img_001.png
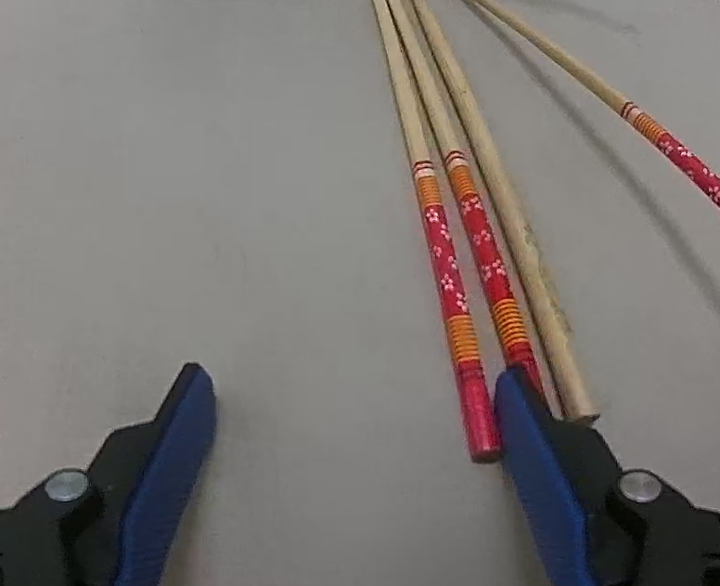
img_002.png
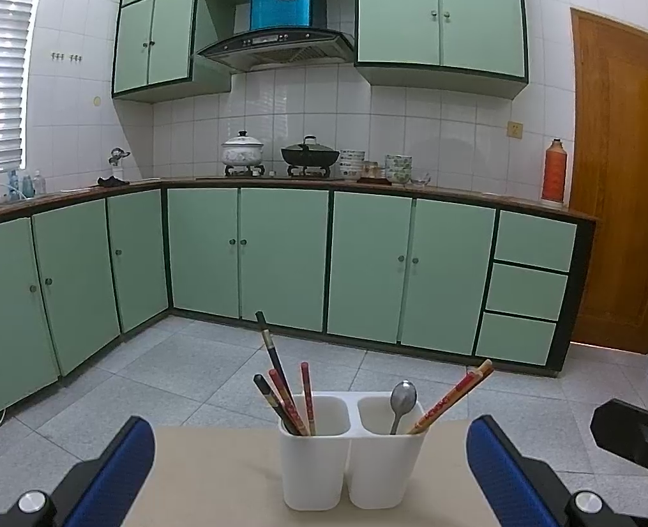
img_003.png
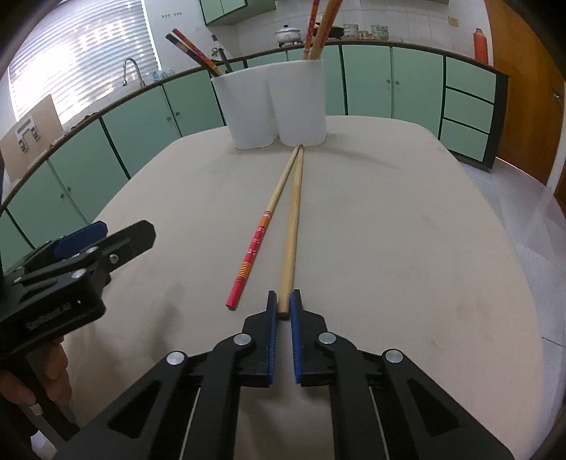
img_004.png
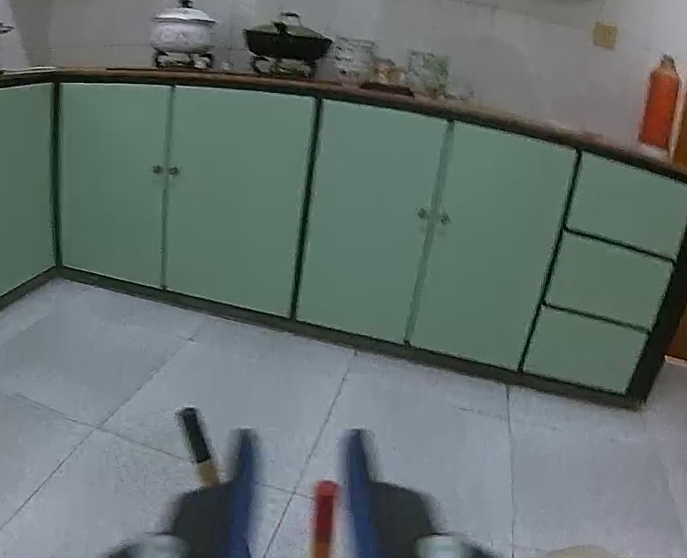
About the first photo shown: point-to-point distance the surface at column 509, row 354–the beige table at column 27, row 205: 0.15 metres
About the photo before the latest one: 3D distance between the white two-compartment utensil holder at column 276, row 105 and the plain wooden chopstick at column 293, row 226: 0.18 metres
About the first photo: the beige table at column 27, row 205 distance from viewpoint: 0.16 metres
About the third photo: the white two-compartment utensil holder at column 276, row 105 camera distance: 0.25 metres
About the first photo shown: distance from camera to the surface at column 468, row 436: 0.12 metres
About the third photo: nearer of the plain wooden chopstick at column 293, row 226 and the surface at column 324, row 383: The surface at column 324, row 383
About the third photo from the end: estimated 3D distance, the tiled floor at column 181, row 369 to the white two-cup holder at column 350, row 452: 1.43 metres
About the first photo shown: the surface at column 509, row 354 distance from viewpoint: 0.13 metres
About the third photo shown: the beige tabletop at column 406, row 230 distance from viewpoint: 0.15 metres
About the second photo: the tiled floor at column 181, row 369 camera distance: 1.61 metres
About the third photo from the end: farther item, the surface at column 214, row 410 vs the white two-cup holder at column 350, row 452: The surface at column 214, row 410
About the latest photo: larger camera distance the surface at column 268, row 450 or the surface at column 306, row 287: The surface at column 306, row 287
